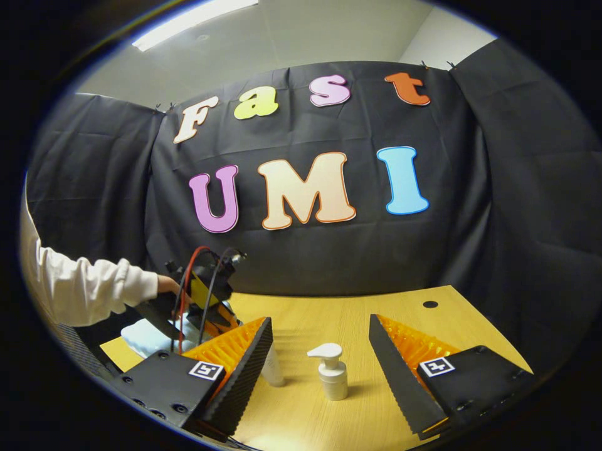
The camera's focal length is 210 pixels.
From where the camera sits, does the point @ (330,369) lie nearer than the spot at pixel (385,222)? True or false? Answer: true
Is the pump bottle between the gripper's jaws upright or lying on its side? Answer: Upright
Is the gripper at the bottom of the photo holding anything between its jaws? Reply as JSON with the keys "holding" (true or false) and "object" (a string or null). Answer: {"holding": false, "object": null}
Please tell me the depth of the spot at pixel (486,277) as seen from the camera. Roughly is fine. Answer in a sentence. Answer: The spot at pixel (486,277) sits about 0.57 m away.
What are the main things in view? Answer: A wooden table, a pump bottle, black curtains with colourful letters, a ceiling light, a person's sleeved arm, a hand-held device and gripper jaws
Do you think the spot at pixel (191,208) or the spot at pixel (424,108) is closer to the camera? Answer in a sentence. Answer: The spot at pixel (424,108) is closer.
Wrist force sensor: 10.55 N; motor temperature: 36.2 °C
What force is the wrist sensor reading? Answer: 10.55 N
